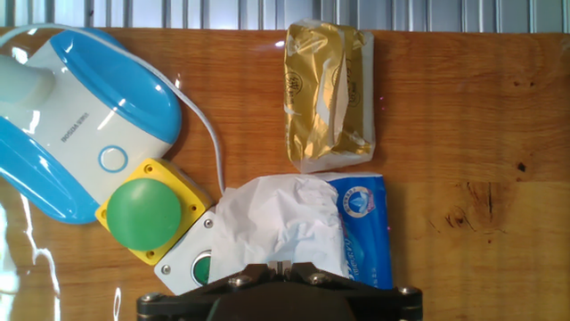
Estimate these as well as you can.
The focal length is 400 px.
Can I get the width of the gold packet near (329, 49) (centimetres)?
Just about 9.1 centimetres.

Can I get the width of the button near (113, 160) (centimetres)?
Just about 2.6 centimetres.

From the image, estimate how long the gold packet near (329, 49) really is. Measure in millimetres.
Roughly 141 millimetres at its longest.

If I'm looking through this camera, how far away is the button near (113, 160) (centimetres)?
Looks like 38.8 centimetres.

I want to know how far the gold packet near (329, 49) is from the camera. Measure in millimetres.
It's roughly 388 millimetres from the lens.

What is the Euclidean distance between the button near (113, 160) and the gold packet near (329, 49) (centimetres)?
Straight line: 23.4 centimetres.

